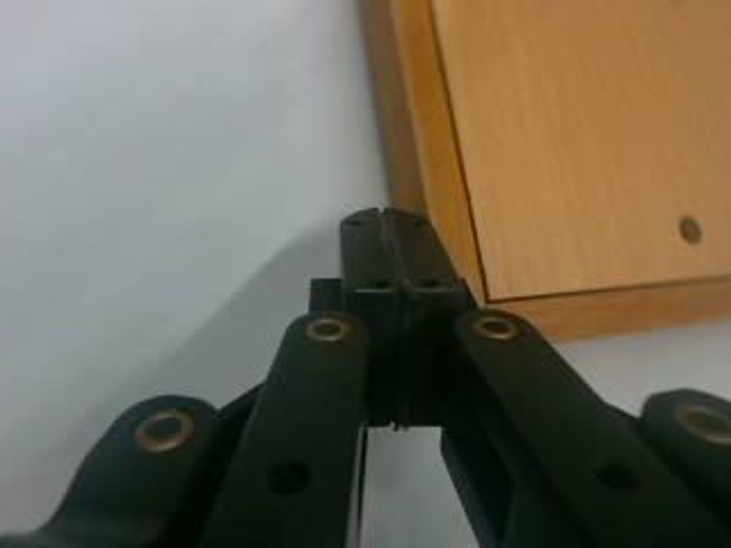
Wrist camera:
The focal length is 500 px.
Find the distance between the point at <604, 165> and the point at <28, 505>. Give it in mm. Just the number.
142
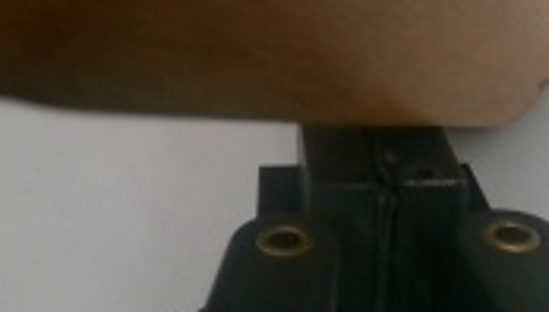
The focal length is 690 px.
Find the distance between the point at <358, 234> and the point at <383, 184>. Give it in mm. Just the number.
6
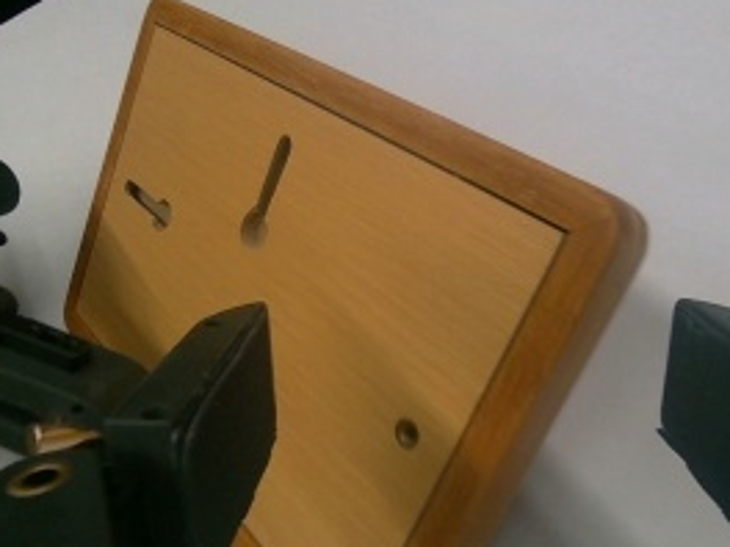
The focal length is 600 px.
Find the distance between the point at <109, 98> and the point at <582, 272>. Give it in mm. Just the number.
304
